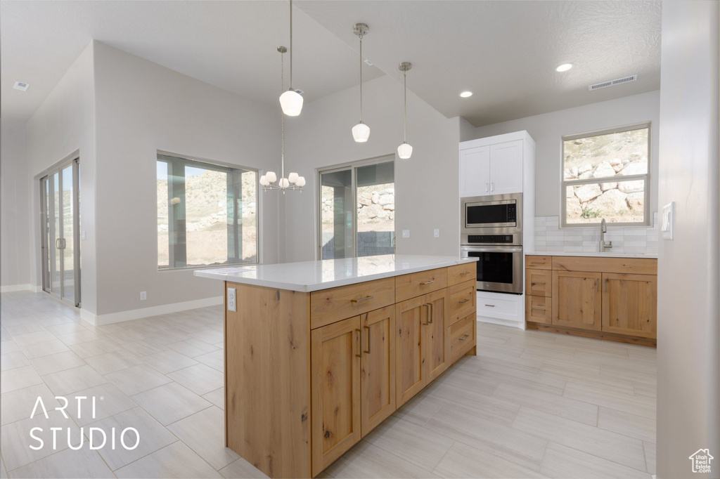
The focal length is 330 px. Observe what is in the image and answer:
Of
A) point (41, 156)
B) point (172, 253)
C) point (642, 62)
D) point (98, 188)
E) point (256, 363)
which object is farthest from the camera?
point (41, 156)

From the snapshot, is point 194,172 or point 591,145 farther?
point 194,172

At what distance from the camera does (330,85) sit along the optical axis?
5383 mm

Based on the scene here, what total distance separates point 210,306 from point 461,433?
4378mm

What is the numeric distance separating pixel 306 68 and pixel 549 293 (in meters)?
4.37

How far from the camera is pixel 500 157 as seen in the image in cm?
399

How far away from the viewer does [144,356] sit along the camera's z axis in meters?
2.96

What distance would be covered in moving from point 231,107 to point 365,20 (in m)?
3.75

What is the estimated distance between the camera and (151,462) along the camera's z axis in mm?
1565

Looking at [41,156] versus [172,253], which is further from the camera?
[41,156]

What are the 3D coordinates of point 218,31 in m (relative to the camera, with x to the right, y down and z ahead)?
(-1.63, -2.39, 3.81)

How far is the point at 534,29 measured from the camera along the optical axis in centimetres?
256

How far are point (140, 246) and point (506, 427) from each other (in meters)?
4.57

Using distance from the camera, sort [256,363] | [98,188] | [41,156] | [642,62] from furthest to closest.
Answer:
[41,156], [98,188], [642,62], [256,363]

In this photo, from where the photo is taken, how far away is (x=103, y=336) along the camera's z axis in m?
3.56

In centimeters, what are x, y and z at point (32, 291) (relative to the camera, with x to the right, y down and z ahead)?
(-633, 101, 641)

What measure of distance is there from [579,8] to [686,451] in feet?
8.81

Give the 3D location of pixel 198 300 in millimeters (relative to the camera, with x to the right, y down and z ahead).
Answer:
(-2454, 925, 5039)

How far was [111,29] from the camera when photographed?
373cm

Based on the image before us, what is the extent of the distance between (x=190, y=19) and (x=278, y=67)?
4.28 feet

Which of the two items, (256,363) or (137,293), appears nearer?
(256,363)

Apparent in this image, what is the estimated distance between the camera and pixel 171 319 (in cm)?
430

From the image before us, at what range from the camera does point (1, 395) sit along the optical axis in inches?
88.4
